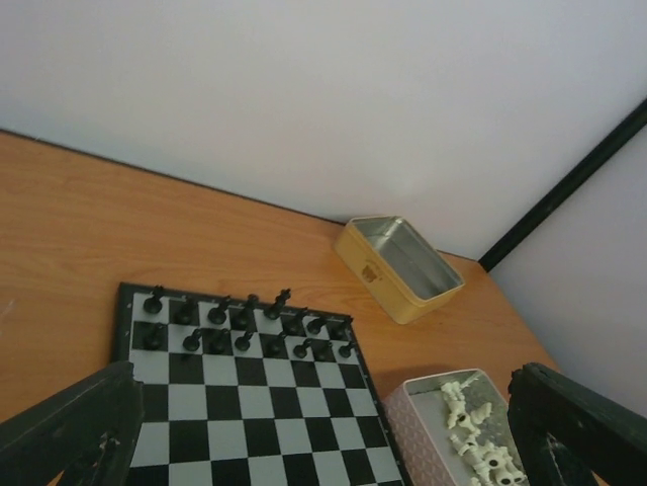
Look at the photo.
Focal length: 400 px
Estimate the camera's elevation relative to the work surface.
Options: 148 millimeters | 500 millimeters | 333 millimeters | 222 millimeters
333 millimeters

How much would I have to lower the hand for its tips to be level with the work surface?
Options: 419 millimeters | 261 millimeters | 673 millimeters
261 millimeters

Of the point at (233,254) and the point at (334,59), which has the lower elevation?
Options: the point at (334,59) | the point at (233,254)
the point at (233,254)

